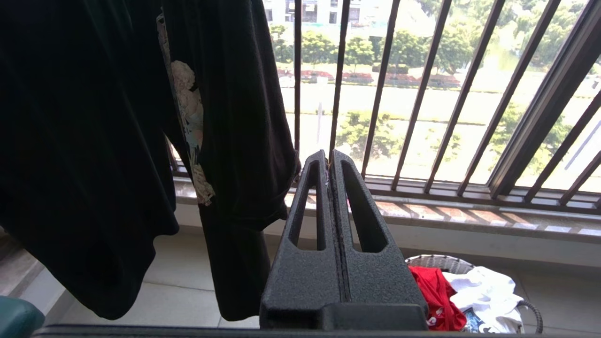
Tell me how far into the scene point column 163, row 271 sits, measured from the camera.
A) 1248 mm
B) 658 mm
C) 2370 mm
Answer:
A)
Tell me how far into the scene the garment seen at column 434, row 291 sits, measured from the camera.
A) 766 mm
B) 1406 mm
Answer:
A)
Tell me how far into the scene point column 298, row 64 sits, measured from the camera.
A) 126 mm
B) 467 mm
C) 897 mm
D) 243 mm
Answer:
C)
